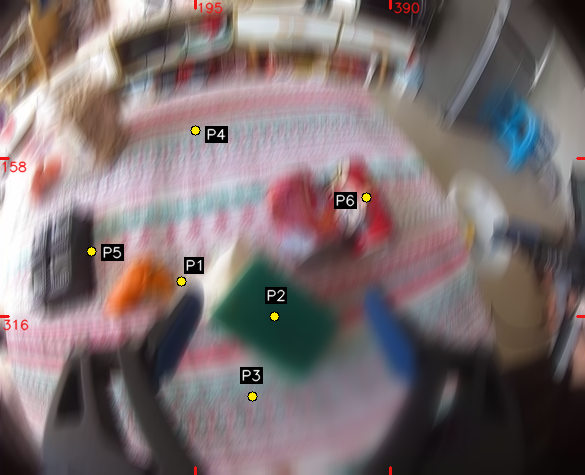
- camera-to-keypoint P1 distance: 18 cm
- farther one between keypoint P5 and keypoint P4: keypoint P4
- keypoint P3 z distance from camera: 15 cm
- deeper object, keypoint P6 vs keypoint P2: keypoint P6
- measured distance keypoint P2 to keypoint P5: 22 cm
